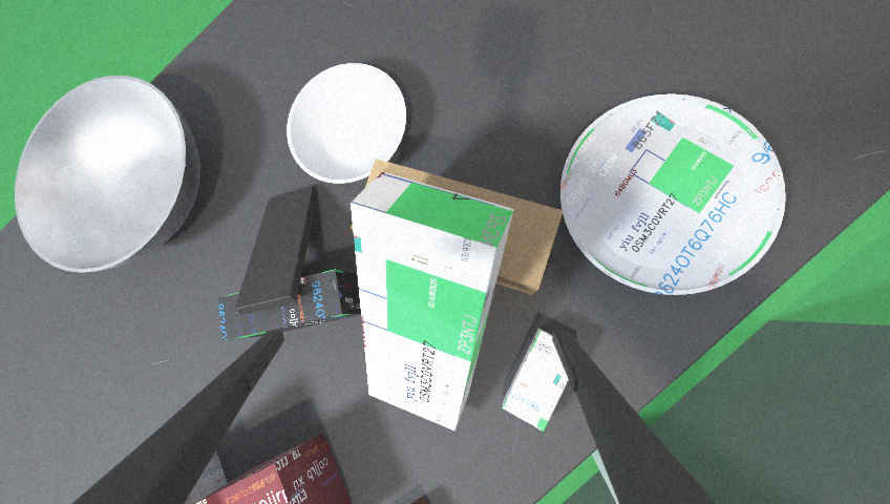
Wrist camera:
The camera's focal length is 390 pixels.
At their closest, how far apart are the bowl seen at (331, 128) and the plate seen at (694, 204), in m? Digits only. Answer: 0.133
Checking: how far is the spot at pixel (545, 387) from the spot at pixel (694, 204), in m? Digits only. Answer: 0.180
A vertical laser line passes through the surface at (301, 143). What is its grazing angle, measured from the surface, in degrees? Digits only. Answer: 34
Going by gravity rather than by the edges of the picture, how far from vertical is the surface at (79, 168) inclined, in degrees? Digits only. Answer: 38
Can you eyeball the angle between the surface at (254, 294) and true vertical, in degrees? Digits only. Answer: 59
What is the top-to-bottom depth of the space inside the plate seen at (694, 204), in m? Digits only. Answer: 0.010
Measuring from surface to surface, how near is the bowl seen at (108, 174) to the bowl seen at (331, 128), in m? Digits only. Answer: 0.080
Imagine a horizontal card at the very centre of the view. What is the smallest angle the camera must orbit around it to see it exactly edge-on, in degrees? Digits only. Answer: 77
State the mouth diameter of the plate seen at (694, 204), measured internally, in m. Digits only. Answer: 0.150
